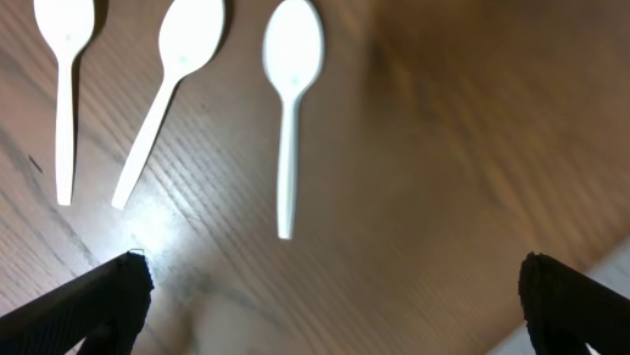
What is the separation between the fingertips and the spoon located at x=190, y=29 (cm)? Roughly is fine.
22 cm.

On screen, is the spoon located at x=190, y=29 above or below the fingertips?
Above.

